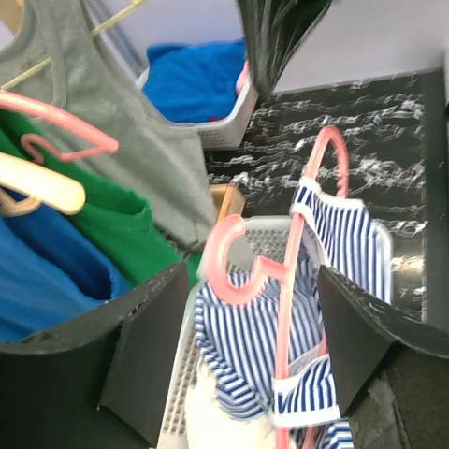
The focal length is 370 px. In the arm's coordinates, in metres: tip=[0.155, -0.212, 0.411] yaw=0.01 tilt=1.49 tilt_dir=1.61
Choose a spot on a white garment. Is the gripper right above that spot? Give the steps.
White garment: at (210, 427)
Where the gripper would land: (360, 419)
Error right in the image: about -0.167 m
Error up in the image: about -0.015 m
Image right, in the arm's axes = (cos(yaw), sin(yaw)) = (cos(0.01), sin(0.01)) = (1.000, 0.010)
Image up, in the arm's axes = (-sin(yaw), cos(yaw)) = (-0.010, 1.000)
Move = error right * image right + error up * image up = -0.167 * (1.000, 0.010) + (-0.015) * (-0.010, 1.000) = (-0.167, -0.017) m
Goal = tip + move = (0.155, -0.212) + (-0.167, -0.017) = (-0.012, -0.229) m
Distance to move = sqrt((-0.167)^2 + (-0.017)^2) = 0.168 m
Lined up (within 0.02 m)? 0.168 >= 0.02, so no
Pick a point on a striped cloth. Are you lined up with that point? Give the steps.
Striped cloth: at (235, 336)
Where the gripper would land: (360, 419)
Error right in the image: about -0.127 m
Error up in the image: about 0.081 m
Image right, in the arm's axes = (cos(yaw), sin(yaw)) = (cos(0.01), sin(0.01)) = (1.000, 0.010)
Image up, in the arm's axes = (-sin(yaw), cos(yaw)) = (-0.010, 1.000)
Move = error right * image right + error up * image up = -0.127 * (1.000, 0.010) + 0.081 * (-0.010, 1.000) = (-0.128, 0.080) m
Goal = tip + move = (0.155, -0.212) + (-0.128, 0.080) = (0.027, -0.132) m
Distance to move = sqrt((-0.128)^2 + 0.080^2) = 0.151 m
Lined up (within 0.02 m)? 0.151 >= 0.02, so no
